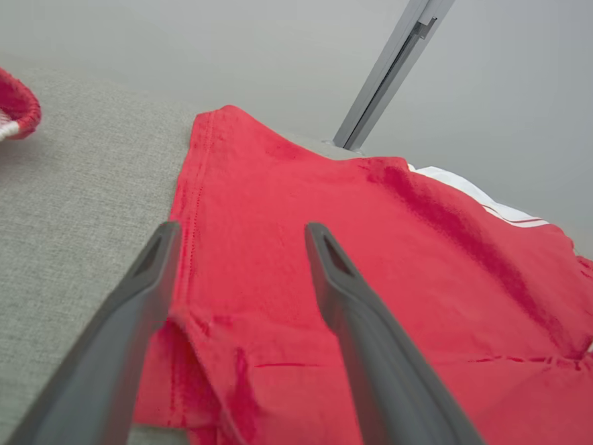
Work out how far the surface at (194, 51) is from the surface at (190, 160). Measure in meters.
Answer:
0.409 m.
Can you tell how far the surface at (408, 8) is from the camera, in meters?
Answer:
0.535 m.
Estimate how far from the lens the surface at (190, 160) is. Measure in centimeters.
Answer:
23.3 cm.
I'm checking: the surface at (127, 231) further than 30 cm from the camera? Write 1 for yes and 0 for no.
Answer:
0
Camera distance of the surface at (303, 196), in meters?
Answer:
0.257 m.
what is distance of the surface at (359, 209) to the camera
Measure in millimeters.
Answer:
274 mm.
